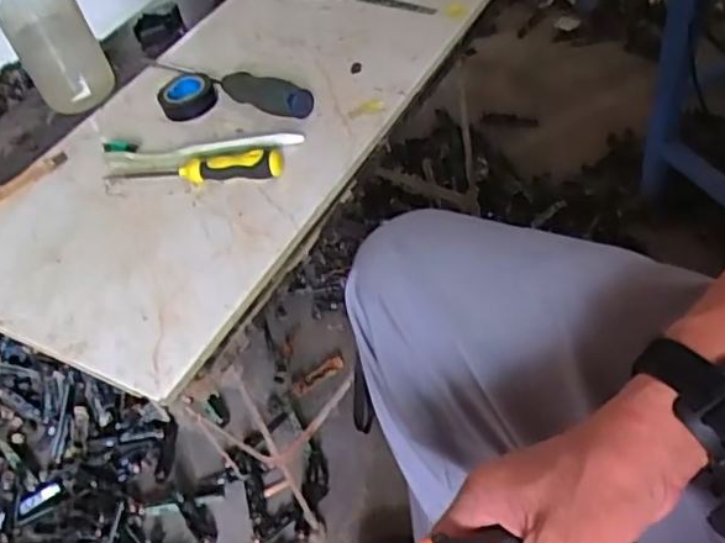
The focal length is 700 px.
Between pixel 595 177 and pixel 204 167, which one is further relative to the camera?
pixel 595 177

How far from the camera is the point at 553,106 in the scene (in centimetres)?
117.5

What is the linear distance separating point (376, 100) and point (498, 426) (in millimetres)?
292

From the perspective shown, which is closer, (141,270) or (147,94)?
(141,270)

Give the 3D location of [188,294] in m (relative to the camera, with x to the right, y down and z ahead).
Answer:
(-0.119, 0.016, 0.479)

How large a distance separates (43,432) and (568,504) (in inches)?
32.48

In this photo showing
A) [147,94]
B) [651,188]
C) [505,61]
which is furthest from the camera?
[505,61]

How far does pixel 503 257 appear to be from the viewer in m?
0.438

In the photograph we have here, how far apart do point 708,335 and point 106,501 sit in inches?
29.81

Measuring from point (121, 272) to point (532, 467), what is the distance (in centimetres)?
32.7

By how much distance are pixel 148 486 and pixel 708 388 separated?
2.452 feet

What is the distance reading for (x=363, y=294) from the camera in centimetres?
46.8

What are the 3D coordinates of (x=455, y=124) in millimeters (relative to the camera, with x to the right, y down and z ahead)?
(150, -238, 1136)

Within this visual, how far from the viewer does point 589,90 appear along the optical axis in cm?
117.1

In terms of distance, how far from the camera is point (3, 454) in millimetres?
930

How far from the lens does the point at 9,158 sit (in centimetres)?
66.2

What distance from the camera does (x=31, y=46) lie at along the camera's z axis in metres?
0.639

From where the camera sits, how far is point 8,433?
37.58 inches

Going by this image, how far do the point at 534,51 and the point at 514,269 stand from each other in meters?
0.873

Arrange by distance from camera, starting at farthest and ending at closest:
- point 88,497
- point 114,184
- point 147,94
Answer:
1. point 88,497
2. point 147,94
3. point 114,184

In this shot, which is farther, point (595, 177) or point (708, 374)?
point (595, 177)

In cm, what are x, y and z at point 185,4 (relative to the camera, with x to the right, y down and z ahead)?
(-19.3, -29.3, 77.0)

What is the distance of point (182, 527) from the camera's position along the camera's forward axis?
842 millimetres
